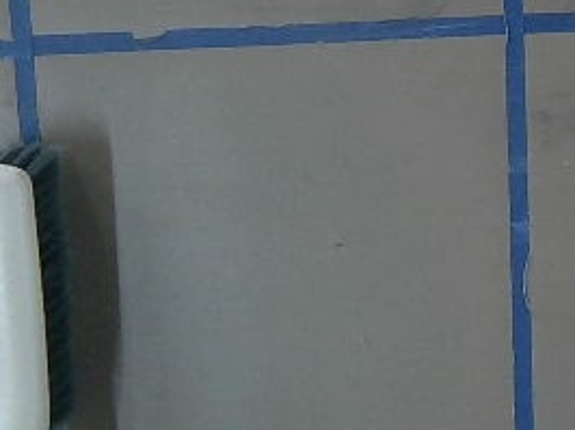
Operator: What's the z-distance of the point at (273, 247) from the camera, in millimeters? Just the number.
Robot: 523
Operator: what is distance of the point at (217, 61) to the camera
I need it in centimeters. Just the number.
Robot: 50.4
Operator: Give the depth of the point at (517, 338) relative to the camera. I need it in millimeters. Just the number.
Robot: 517
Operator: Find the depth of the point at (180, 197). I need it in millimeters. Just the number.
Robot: 523
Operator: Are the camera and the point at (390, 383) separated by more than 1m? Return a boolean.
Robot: False
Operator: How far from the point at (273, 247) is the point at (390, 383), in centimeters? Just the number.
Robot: 9.4
